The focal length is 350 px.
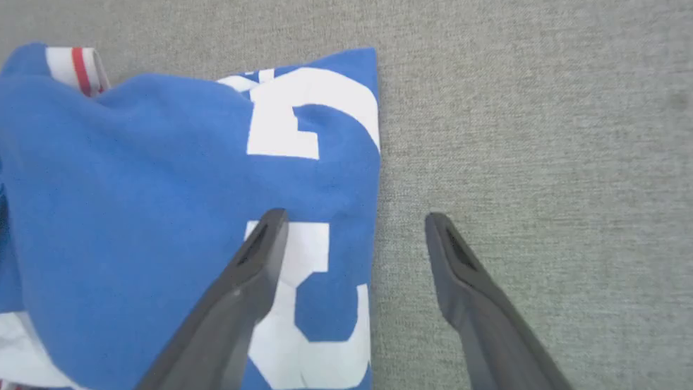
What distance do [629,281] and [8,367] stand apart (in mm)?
237

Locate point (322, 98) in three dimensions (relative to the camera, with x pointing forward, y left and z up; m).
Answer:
(0.127, 0.009, 0.035)

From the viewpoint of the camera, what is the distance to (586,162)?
0.12m

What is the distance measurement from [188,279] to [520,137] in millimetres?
125

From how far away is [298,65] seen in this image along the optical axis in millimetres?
148

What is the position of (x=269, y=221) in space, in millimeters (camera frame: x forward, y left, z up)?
(100, 22, -8)

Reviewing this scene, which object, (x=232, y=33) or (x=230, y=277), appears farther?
(x=232, y=33)

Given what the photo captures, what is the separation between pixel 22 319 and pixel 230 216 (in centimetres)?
11.1

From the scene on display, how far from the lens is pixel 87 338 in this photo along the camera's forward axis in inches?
4.50

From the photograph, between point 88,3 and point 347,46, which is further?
point 88,3

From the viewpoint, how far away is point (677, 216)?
111 millimetres

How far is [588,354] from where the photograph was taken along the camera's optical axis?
11.3 centimetres

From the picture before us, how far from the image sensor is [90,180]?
0.389 ft

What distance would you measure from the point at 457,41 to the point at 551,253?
0.09 metres

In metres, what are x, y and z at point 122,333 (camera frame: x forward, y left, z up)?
(0.113, 0.074, -0.046)

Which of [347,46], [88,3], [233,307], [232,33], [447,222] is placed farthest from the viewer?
[88,3]

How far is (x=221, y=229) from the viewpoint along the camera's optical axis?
0.12 metres

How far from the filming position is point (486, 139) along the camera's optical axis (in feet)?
0.42

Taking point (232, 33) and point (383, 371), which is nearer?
point (383, 371)

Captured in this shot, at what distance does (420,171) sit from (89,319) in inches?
5.01

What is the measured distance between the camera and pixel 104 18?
0.667 feet

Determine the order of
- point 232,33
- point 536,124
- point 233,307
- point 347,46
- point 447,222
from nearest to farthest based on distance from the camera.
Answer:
point 233,307, point 447,222, point 536,124, point 347,46, point 232,33

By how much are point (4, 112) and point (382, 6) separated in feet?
0.51
